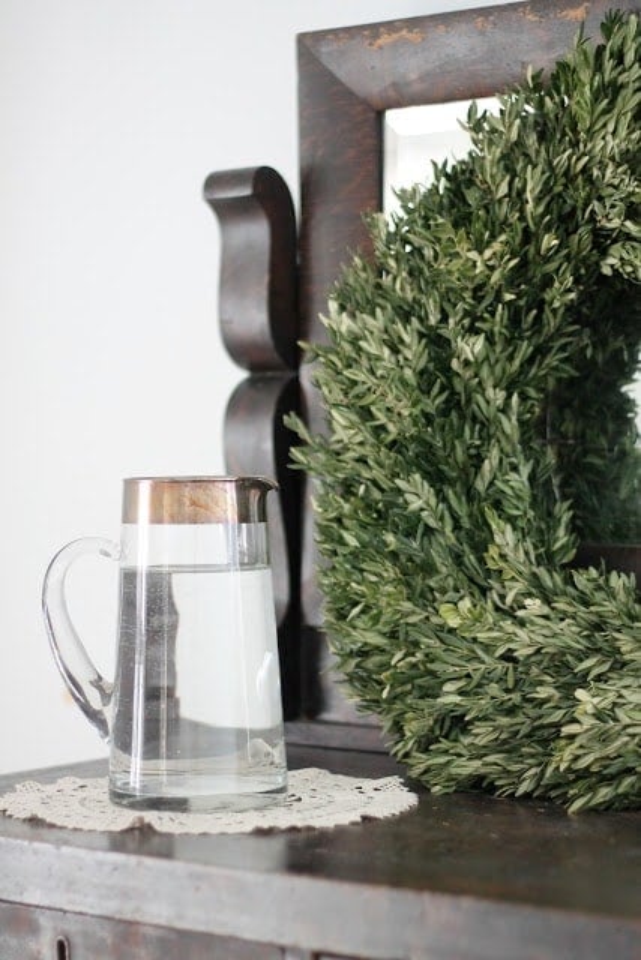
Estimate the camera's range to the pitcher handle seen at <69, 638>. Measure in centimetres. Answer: 164.9 centimetres
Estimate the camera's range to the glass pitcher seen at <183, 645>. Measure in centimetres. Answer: 157.9 centimetres
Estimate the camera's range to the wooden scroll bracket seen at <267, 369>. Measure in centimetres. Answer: 186.8 centimetres
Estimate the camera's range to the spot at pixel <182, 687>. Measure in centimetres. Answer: 157.6 centimetres
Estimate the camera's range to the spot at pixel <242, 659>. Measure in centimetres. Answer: 158.6 centimetres
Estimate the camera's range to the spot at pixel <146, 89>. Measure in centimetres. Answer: 205.1 centimetres
